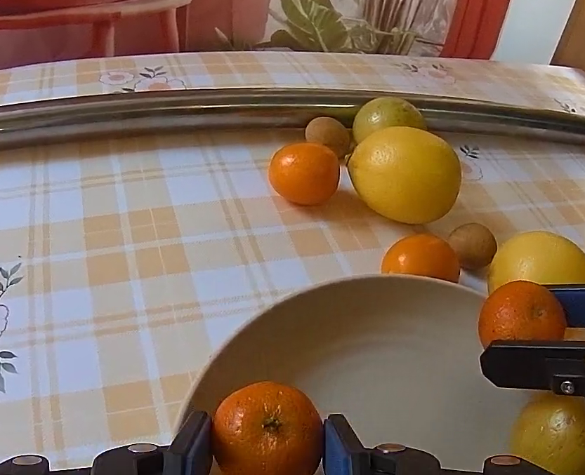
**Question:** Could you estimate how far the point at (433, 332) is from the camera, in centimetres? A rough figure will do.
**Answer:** The point at (433, 332) has a depth from the camera of 23 centimetres.

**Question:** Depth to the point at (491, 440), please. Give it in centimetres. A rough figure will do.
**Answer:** The z-distance from the camera to the point at (491, 440) is 20 centimetres.

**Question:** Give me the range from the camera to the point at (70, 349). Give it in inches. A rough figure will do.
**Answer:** Measured from the camera, the point at (70, 349) is 8 inches away.

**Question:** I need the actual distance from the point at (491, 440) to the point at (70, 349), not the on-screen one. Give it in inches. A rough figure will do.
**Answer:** Measured point to point, the point at (491, 440) and the point at (70, 349) are 7 inches apart.

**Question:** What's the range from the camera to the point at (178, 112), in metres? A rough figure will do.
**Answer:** The point at (178, 112) sits 0.32 metres from the camera.

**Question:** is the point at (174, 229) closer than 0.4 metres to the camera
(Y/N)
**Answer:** Y.

